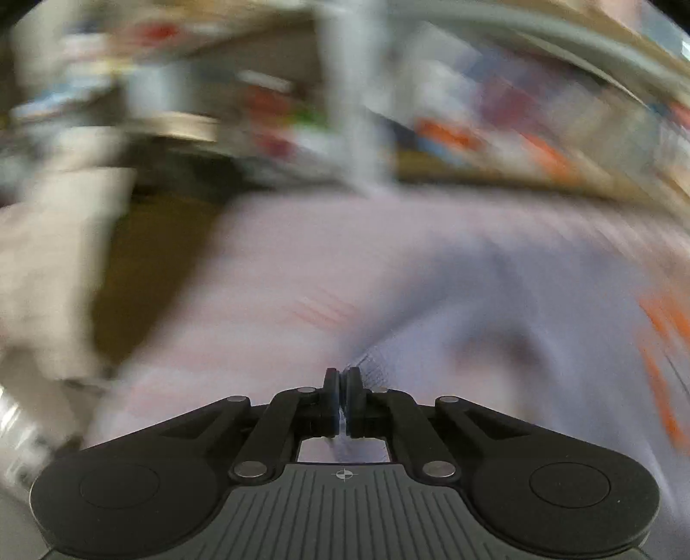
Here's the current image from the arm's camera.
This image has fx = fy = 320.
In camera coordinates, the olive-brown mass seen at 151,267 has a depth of 11.5 in.
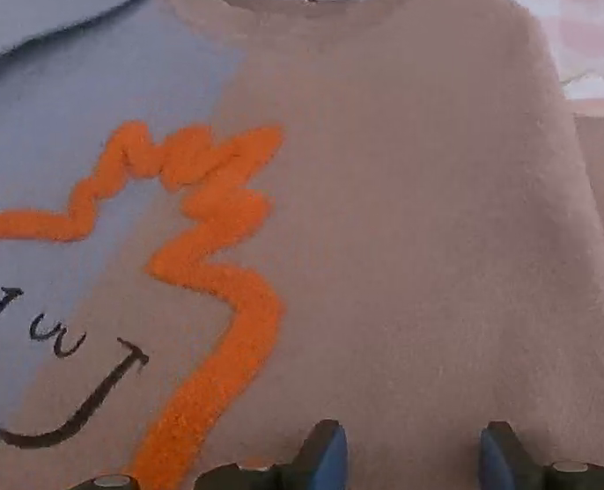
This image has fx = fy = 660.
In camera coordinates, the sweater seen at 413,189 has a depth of 8.4 in.
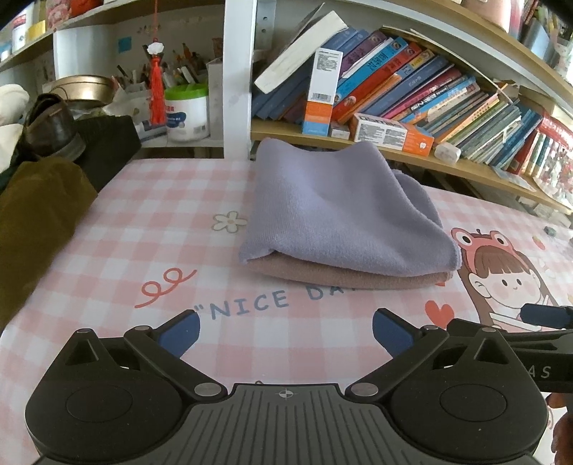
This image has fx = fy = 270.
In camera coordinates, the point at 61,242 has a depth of 8.6 in.
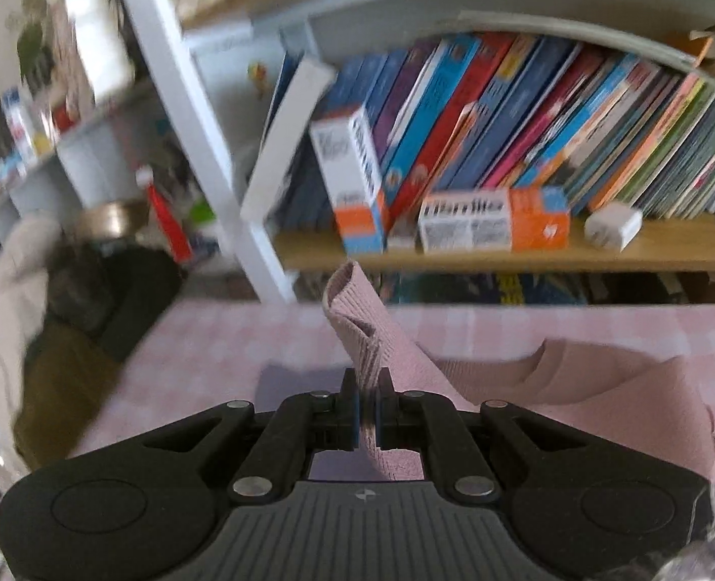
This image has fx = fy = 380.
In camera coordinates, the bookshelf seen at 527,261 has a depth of 13.1 in.
